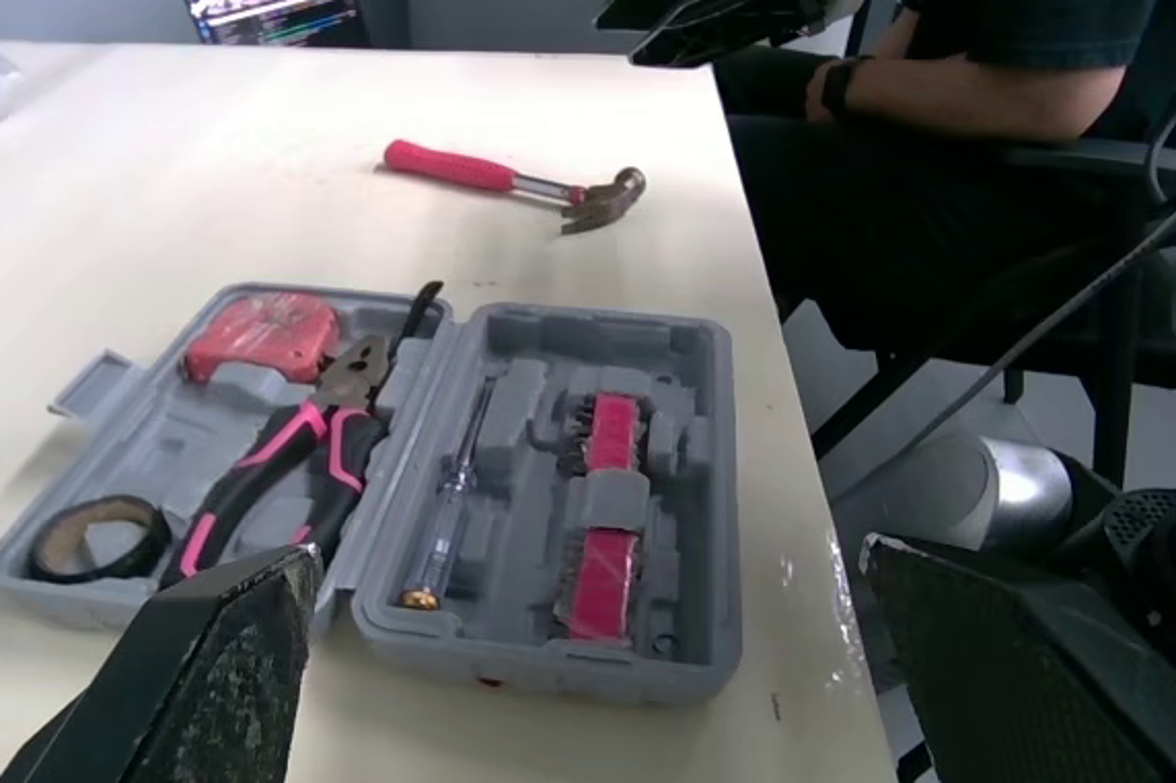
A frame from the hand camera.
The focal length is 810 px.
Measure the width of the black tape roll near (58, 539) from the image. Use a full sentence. To grasp the black tape roll near (58, 539), the gripper must open about 4 cm.
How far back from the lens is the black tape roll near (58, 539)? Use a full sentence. The distance from the camera to the black tape roll near (58, 539) is 27 cm.
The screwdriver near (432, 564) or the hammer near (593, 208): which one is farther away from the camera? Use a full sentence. Between the screwdriver near (432, 564) and the hammer near (593, 208), the object deeper in the scene is the hammer.
